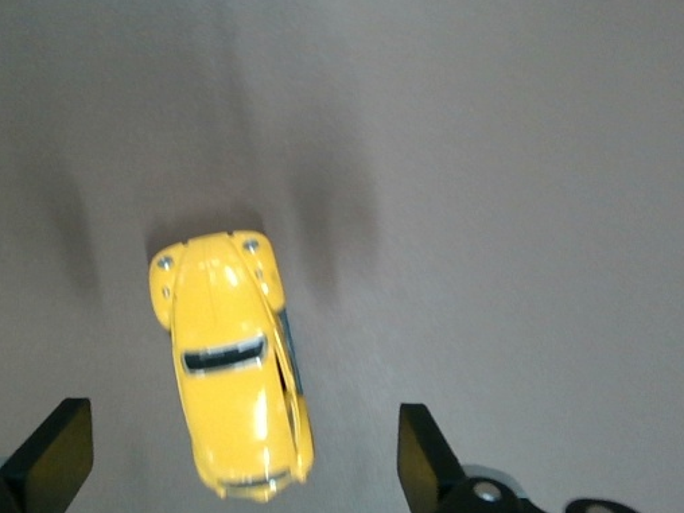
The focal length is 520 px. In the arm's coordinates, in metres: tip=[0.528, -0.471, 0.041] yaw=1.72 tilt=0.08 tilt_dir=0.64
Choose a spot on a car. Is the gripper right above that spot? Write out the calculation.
Car: at (233, 362)
Spot straight below the gripper: (246, 427)
Error right in the image: about -0.003 m
Error up in the image: about 0.022 m
Image right, in the arm's axes = (cos(yaw), sin(yaw)) = (cos(1.72), sin(1.72)) = (-0.149, 0.989)
Image up, in the arm's axes = (-sin(yaw), cos(yaw)) = (-0.989, -0.149)
Move = error right * image right + error up * image up = -0.003 * (-0.149, 0.989) + 0.022 * (-0.989, -0.149) = (-0.021, -0.006) m
Goal = tip + move = (0.528, -0.471) + (-0.021, -0.006) = (0.507, -0.477) m
Length of the move = sqrt((-0.021)^2 + (-0.006)^2) = 0.022 m
Lined up (within 0.02 m)? 0.022 >= 0.02, so no
